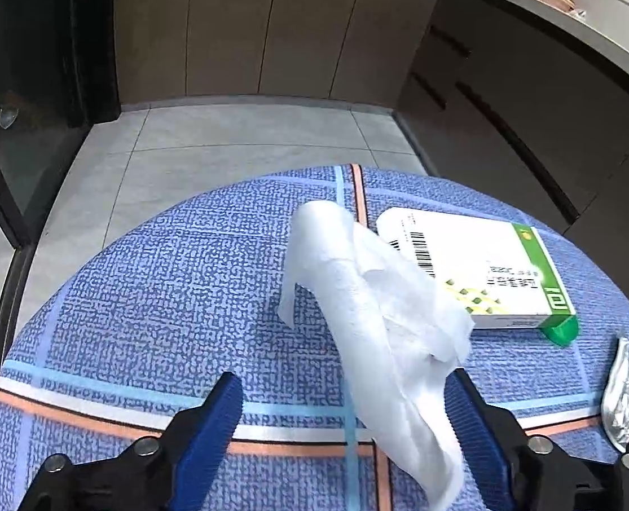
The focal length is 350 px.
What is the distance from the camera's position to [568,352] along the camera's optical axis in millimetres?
184

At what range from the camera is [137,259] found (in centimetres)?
17.7

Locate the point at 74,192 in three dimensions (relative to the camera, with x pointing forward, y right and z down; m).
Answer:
(0.964, -0.820, -0.234)

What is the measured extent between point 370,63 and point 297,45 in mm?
324

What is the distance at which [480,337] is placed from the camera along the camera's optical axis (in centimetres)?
18.1

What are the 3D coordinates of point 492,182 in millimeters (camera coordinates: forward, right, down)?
(918, 521, -229)

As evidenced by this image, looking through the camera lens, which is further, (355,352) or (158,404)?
(158,404)

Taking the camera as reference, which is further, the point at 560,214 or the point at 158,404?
the point at 560,214

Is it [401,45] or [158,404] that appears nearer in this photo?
[158,404]

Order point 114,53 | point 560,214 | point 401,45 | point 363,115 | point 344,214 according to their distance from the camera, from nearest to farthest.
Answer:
point 344,214 → point 560,214 → point 114,53 → point 401,45 → point 363,115

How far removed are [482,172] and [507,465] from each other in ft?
3.510

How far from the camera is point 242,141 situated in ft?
3.988

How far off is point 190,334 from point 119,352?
0.037 metres

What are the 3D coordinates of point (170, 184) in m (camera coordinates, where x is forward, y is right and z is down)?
(1.028, -0.460, -0.234)

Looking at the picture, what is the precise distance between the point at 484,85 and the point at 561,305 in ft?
3.298

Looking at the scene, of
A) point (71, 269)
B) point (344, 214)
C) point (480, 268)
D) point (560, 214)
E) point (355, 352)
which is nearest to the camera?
point (355, 352)

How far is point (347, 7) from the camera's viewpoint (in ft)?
3.583

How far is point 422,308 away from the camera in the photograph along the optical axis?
0.129 m

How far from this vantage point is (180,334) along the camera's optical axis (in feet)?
0.511

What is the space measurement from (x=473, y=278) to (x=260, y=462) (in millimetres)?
144

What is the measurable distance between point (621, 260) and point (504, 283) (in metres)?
0.614

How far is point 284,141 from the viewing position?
1.252 meters

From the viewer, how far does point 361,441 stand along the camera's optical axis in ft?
0.449
